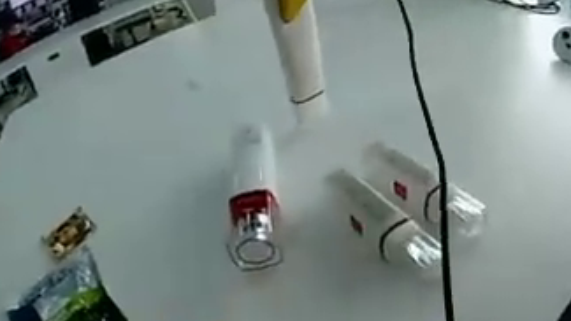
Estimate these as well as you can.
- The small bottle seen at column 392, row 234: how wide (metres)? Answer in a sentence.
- Measured across, the small bottle seen at column 392, row 234 comes to 0.031 m.
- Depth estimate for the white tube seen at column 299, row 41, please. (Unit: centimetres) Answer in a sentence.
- The distance from the camera to the white tube seen at column 299, row 41 is 34.0 cm.
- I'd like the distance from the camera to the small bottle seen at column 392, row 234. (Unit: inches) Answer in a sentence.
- The camera sees the small bottle seen at column 392, row 234 at a depth of 9.8 in.
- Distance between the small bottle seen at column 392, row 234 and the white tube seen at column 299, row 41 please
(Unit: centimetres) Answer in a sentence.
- Measured point to point, the small bottle seen at column 392, row 234 and the white tube seen at column 299, row 41 are 20.4 cm apart.
